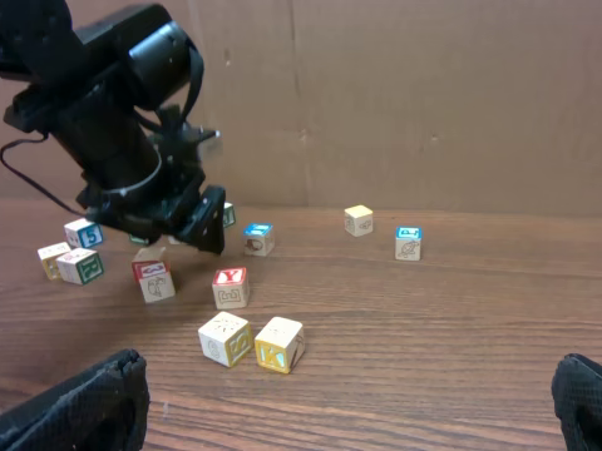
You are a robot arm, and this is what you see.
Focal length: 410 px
grip width for the yellowish cube seen at (281, 337):
4 cm.
depth at the cream cube seen at (226, 333):
34 cm.
depth reading for the yellowish cube seen at (281, 337):
33 cm.
the cream cube seen at (226, 333) est. width:
4 cm.
